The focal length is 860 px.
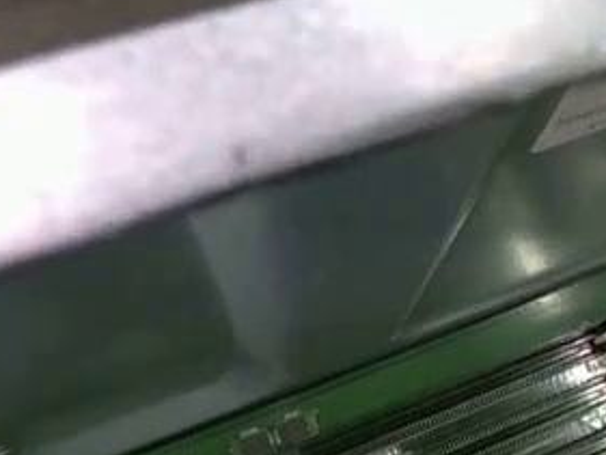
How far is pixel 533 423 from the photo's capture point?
172 mm

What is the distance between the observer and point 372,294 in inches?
4.74

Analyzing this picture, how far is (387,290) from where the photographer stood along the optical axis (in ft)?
0.400

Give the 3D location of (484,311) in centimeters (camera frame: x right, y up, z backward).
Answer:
(3.8, -1.8, -17.5)

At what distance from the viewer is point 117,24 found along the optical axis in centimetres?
3.1

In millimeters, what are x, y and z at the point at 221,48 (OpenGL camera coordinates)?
(-3, 6, -31)

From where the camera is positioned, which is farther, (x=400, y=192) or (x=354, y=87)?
(x=400, y=192)

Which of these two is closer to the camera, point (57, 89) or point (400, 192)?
point (57, 89)

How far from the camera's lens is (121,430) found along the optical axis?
0.161 metres

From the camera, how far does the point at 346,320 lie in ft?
0.436

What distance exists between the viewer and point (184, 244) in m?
0.082

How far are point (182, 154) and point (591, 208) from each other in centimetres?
10.0

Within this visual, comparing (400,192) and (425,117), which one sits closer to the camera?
(425,117)

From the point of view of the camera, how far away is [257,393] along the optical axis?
0.555 ft

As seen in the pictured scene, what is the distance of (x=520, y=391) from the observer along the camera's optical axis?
17.4 centimetres

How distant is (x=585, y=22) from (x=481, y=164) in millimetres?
50

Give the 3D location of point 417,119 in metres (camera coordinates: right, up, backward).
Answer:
(0.004, 0.004, -0.031)

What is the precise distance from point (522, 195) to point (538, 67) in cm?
6.9

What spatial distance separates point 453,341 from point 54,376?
3.50 inches

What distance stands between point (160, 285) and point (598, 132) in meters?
0.048

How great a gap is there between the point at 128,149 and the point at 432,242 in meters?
0.078
